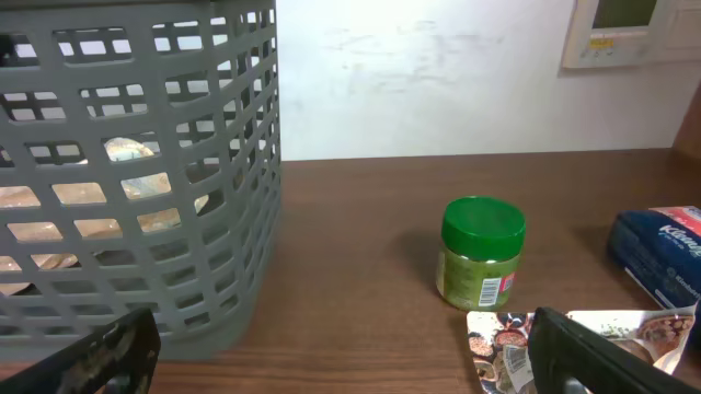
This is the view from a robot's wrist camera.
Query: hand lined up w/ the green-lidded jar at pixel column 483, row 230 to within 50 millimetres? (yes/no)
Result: no
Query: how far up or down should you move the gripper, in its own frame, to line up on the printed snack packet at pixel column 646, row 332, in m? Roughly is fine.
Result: For the arm to point straight at the printed snack packet at pixel column 646, row 332, its up/down shift in gripper coordinates is 0.10 metres down.
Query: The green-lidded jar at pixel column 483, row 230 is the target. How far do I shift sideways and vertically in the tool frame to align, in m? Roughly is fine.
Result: To center the green-lidded jar at pixel column 483, row 230 on the tool axis, the gripper moves 0.10 metres right and 0.07 metres down.
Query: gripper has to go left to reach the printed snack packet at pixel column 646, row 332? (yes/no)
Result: no
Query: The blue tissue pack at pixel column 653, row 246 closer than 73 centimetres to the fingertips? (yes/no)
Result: yes
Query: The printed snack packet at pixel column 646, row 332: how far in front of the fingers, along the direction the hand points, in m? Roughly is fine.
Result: The printed snack packet at pixel column 646, row 332 is 0.10 metres ahead.
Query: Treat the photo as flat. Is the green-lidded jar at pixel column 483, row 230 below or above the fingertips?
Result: In the photo, the green-lidded jar at pixel column 483, row 230 is above the fingertips.
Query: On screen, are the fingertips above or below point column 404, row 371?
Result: The fingertips appear above point column 404, row 371 in the picture.
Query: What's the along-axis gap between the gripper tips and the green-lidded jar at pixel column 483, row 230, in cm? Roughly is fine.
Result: 17 centimetres or so.
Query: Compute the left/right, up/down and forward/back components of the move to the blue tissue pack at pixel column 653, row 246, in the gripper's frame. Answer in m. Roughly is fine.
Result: Measured from the fingertips in the gripper frame, the blue tissue pack at pixel column 653, row 246 lies 0.27 metres right, 0.10 metres down and 0.19 metres forward.
